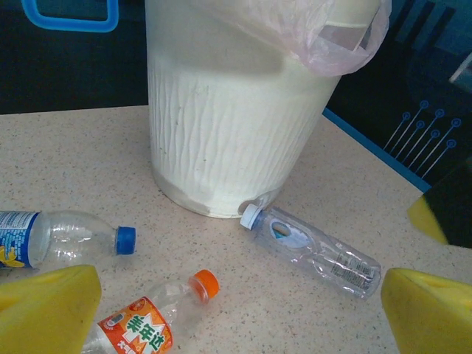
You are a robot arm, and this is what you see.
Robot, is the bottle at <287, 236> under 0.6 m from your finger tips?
yes
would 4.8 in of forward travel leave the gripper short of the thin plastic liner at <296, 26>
yes
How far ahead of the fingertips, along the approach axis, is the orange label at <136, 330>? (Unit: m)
0.079 m
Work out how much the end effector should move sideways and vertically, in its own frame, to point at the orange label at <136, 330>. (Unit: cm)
left by 8.3 cm, then down by 14.2 cm
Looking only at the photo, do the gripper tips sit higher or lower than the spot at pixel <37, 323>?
higher
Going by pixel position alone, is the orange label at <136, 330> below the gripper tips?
yes
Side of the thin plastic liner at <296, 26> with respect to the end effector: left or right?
right
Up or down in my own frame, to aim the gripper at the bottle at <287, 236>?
down
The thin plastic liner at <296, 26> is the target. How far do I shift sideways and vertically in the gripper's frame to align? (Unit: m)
right by 0.042 m, then up by 0.076 m
